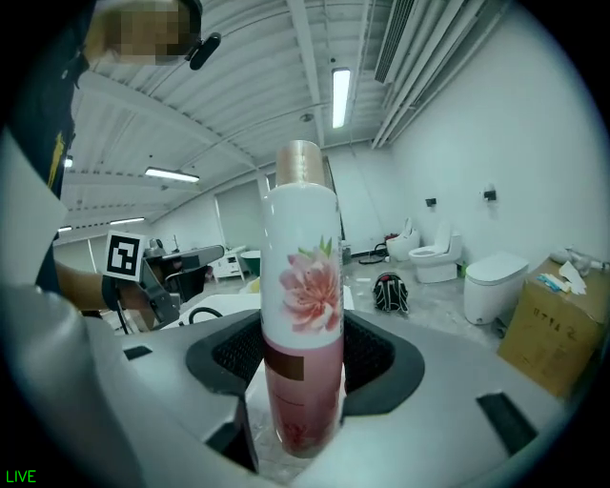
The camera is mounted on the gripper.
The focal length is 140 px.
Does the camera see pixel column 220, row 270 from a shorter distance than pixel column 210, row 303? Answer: No
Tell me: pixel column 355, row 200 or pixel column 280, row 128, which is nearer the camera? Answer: Pixel column 280, row 128
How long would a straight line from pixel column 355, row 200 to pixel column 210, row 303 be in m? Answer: Around 3.21 m
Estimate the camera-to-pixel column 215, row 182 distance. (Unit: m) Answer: Around 3.30 m
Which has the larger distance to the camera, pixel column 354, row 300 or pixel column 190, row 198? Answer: Pixel column 190, row 198
